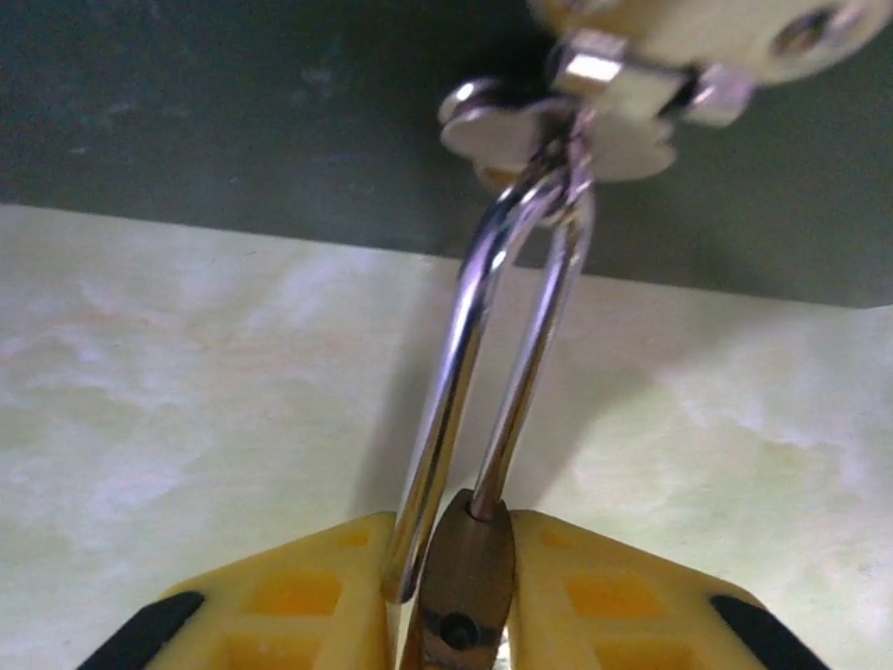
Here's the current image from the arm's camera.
Input: Check the distance from my fingertips to the padlock seen at <472, 577>. Tell me briefly.
Output: Distance from the claw tips to the padlock seen at <472, 577> is estimated at 2.1cm.
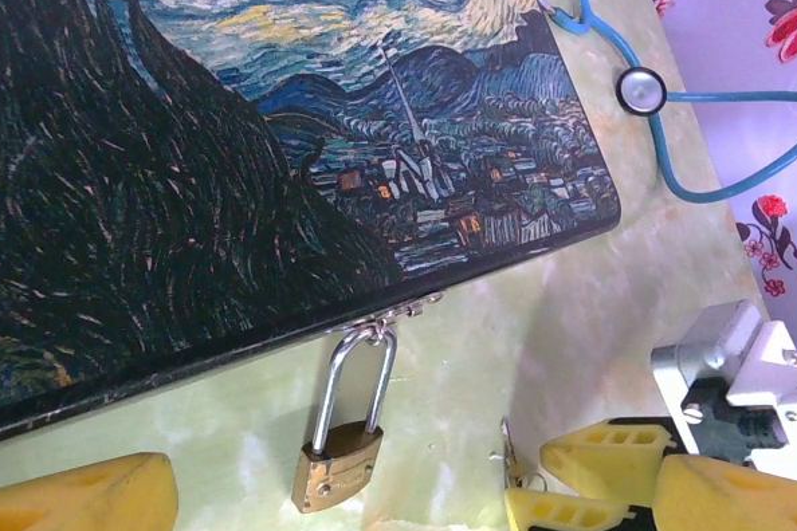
Input: Check the distance from my fingertips to the padlock seen at <338, 456>. Tell me briefly.
Output: Distance from the claw tips to the padlock seen at <338, 456> is estimated at 8.4cm.
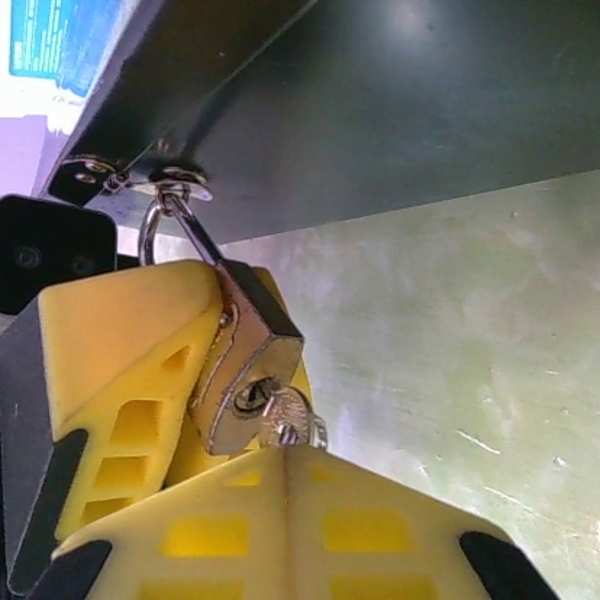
Input: Check the distance from my fingertips to the padlock seen at <245, 347>. Tell me briefly.
Output: Distance from the claw tips to the padlock seen at <245, 347> is estimated at 2.3cm.
